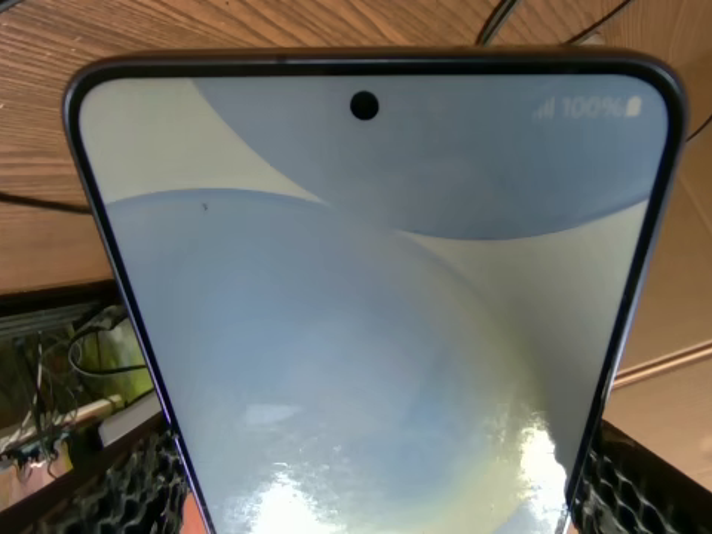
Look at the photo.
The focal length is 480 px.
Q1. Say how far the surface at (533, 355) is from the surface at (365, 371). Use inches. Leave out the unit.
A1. 1.0

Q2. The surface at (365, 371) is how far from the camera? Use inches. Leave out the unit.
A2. 3.0

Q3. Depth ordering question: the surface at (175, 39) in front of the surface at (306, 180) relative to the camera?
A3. No

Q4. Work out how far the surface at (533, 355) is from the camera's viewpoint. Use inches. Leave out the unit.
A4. 2.8

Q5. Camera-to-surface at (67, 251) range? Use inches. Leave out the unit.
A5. 15.5

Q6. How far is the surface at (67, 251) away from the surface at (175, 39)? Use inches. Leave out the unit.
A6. 9.2

